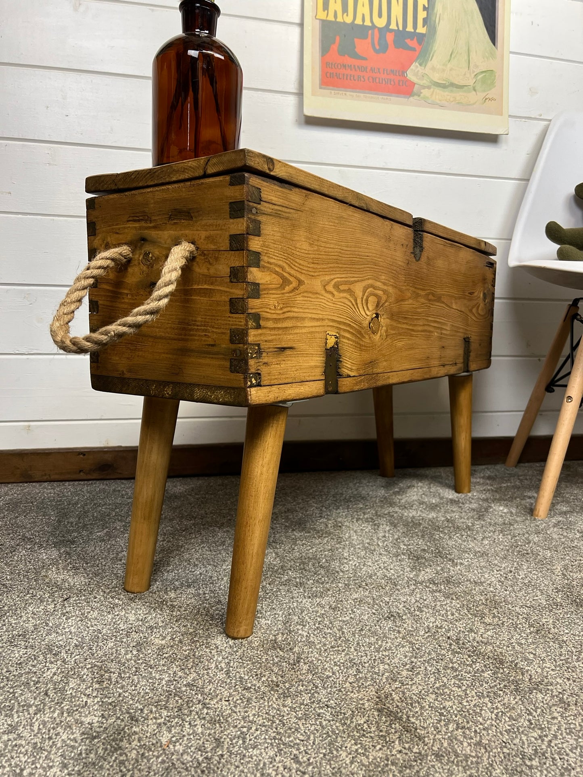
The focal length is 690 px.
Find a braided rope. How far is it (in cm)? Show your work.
Position in the image: (131, 317)
Endpoints: (53, 339), (197, 248)
Apparent size = sqrt((197 - 53)**2 + (339 - 248)**2) = 170 px
Physical size ~ 18.7 cm
Depth = focal length * physical size / apparent size = 690 * 18.7 / 170 = 75.9 cm
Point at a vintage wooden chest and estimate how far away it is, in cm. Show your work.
Position in the image: (278, 320)
Endpoints: (92, 378), (488, 258)
Apparent size = sqrt((488 - 92)**2 + (378 - 258)**2) = 414 px
Physical size ~ 50.3 cm
Depth = focal length * physical size / apparent size = 690 * 50.3 / 414 = 83.8 cm
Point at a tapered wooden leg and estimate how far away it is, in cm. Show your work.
Position in the image: (255, 514)
Endpoints: (236, 638), (269, 405)
Apparent size = sqrt((269 - 236)**2 + (638 - 405)**2) = 235 px
Physical size ~ 27.9 cm
Depth = focal length * physical size / apparent size = 690 * 27.9 / 235 = 81.9 cm
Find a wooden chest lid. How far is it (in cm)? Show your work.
Position in the image: (275, 173)
Endpoints: (92, 176), (493, 248)
Apparent size = sqrt((493 - 92)**2 + (248 - 176)**2) = 407 px
Physical size ~ 48.2 cm
Depth = focal length * physical size / apparent size = 690 * 48.2 / 407 = 81.7 cm
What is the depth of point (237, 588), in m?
0.821
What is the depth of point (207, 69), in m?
0.875
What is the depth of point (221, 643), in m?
0.805
